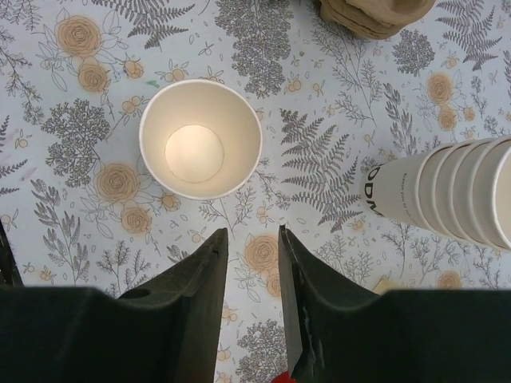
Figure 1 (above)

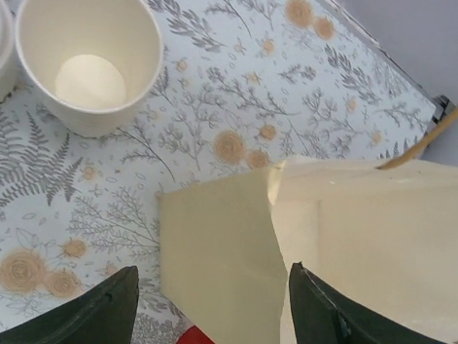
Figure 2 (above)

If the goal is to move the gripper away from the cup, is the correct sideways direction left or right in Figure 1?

left

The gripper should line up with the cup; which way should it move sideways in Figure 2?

left

